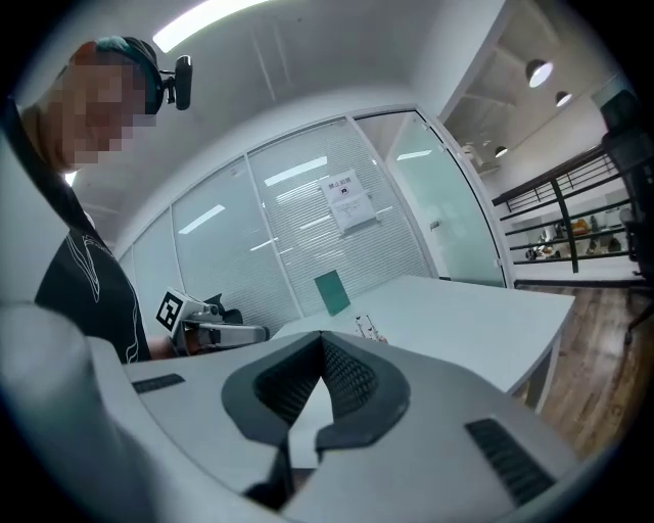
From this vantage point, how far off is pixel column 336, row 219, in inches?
47.2 inches
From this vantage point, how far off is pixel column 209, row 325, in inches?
7.5 inches
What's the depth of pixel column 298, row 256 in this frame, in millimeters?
1208 millimeters
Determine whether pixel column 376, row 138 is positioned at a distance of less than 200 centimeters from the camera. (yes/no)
yes
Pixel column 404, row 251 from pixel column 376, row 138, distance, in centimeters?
118.1 centimeters
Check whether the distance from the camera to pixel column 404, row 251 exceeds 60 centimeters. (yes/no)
yes
